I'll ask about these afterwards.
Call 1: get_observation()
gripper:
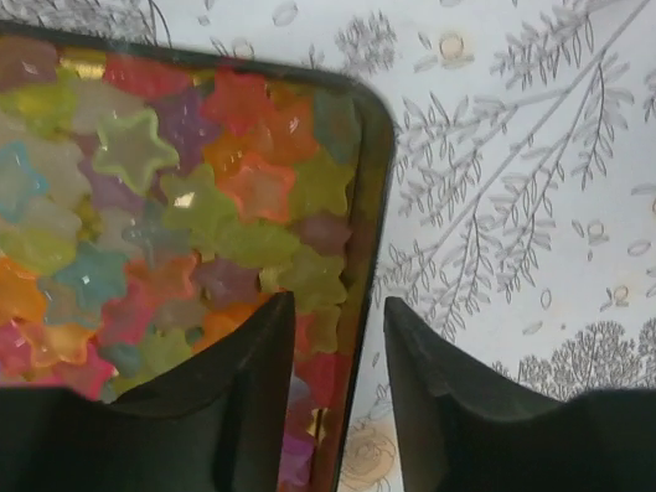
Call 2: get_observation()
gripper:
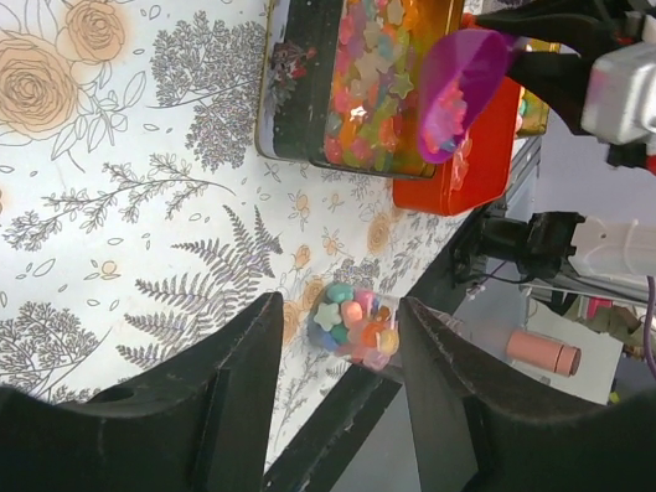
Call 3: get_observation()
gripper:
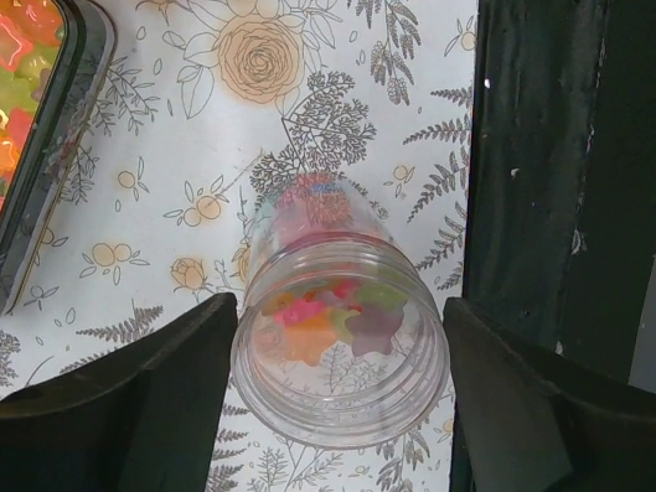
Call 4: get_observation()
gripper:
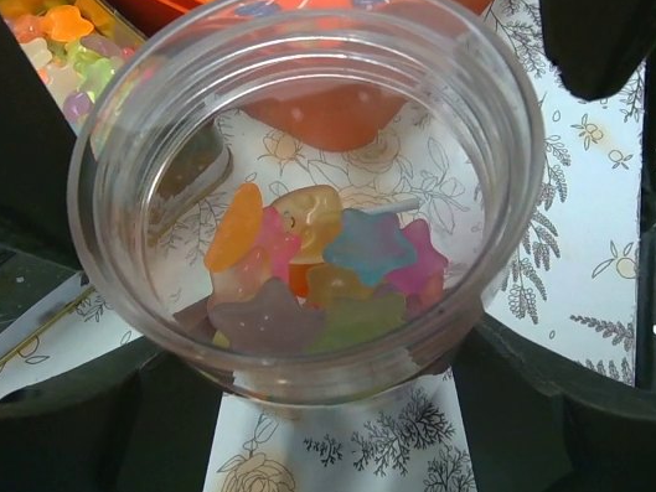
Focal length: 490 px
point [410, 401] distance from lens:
168 millimeters
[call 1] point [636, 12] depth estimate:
151 millimeters
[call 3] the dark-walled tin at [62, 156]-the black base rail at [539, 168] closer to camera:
The dark-walled tin
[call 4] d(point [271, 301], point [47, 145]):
48 millimeters
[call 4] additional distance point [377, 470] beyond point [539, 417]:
83 millimeters
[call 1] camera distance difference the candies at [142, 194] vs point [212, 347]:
49 millimeters
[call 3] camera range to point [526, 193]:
269 millimeters
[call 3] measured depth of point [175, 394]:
99 millimeters
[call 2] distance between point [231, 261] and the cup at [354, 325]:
122 millimeters
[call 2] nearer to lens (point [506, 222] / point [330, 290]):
Point [330, 290]
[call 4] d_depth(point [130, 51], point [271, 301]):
131 millimeters
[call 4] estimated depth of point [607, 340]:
168 millimeters
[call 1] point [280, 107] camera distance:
147 millimeters
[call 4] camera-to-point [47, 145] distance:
69 millimeters
